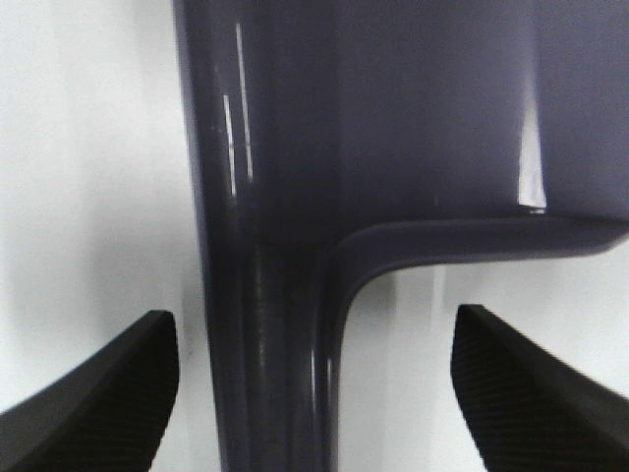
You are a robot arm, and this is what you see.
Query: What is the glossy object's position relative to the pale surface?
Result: The glossy dark object is in front of the pale surface.
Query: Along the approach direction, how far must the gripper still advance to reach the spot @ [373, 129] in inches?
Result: 0.7
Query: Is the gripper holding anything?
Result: No, the gripper's fingers look open, with nothing clearly gripped between them.
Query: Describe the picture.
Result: A close-up shows a glossy, dark navy object with a long vertical bar and a curved edge branching to the right, against a pale background, with two blurry black gripper fingertips at the bottom.
